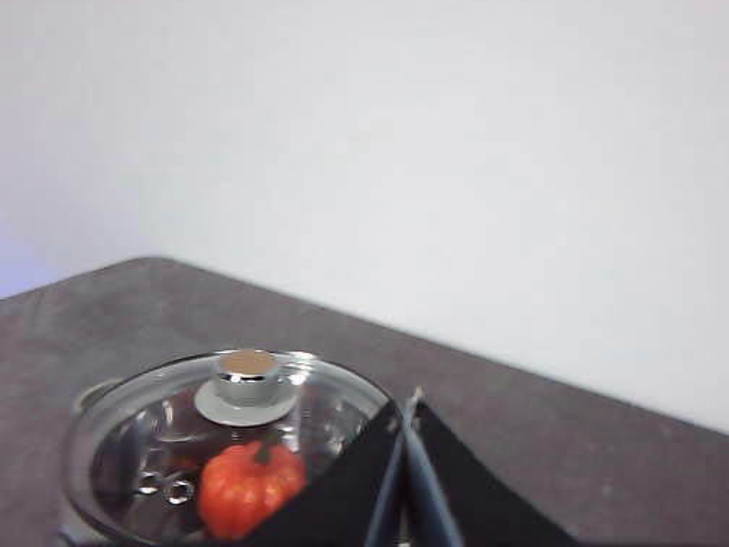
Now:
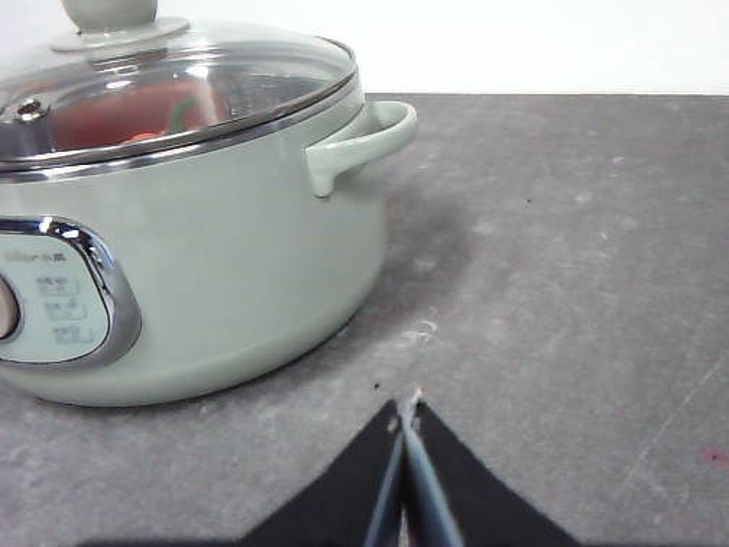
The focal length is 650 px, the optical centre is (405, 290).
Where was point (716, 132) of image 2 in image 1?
[699, 474]
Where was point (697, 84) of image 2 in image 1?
[694, 408]
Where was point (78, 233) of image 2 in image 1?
out of view
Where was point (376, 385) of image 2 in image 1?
out of view
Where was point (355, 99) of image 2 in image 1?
hidden
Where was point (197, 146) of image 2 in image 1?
out of view
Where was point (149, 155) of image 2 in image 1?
out of view
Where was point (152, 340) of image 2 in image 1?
out of view
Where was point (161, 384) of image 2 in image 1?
out of view
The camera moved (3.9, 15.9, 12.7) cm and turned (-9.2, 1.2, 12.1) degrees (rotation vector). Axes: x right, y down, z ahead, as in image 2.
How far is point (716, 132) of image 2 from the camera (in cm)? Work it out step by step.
Same point in image 1: (699, 474)
Lens distortion: small
With the camera's turn undone = (699, 474) rotated by (9.2, -1.2, -12.1) degrees = (696, 304)
Disparity in y = 304 − 132 = 172 px
Pixels from centre = 304 − 290 = 14 px
Depth = (focal length × move down − pixels from centre × move ahead) ÷ disparity = (650 × 15.9 − 14 × 12.7) ÷ 172 = (10335 − 177.8) ÷ 172 = 10157.2 ÷ 172 = 59.1 cm
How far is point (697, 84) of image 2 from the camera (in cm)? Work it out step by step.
Same point in image 1: (694, 408)
Lens distortion: small
With the camera's turn undone = (694, 408) rotated by (9.2, -1.2, -12.1) degrees = (683, 242)
Disparity in y = 242 − 84 = 158 px
Pixels from centre = 242 − 290 = -48 px
Depth = (focal length × move down − pixels from centre × move ahead) ÷ disparity = (650 × 15.9 − (-48) × 12.7) ÷ 158 = (10335 − (-609.6)) ÷ 158 = 10944.6 ÷ 158 = 69.3 cm
